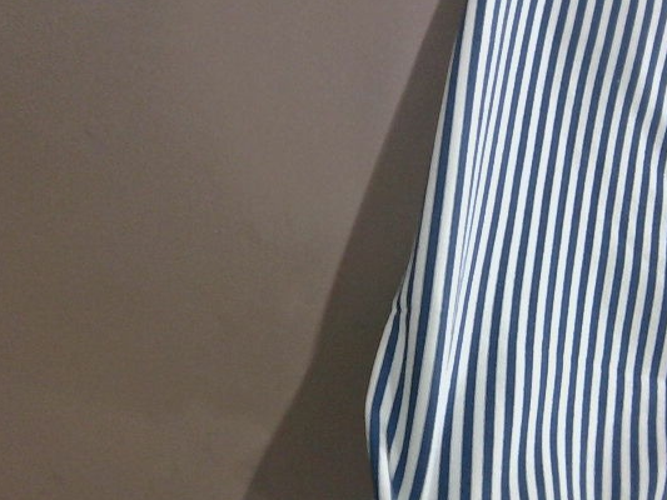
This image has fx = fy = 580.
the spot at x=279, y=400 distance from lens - 0.199 meters
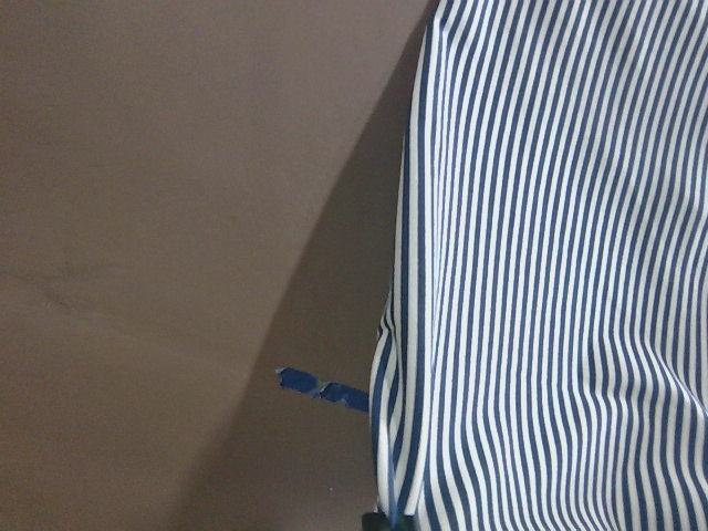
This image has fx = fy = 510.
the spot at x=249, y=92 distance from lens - 0.235 meters
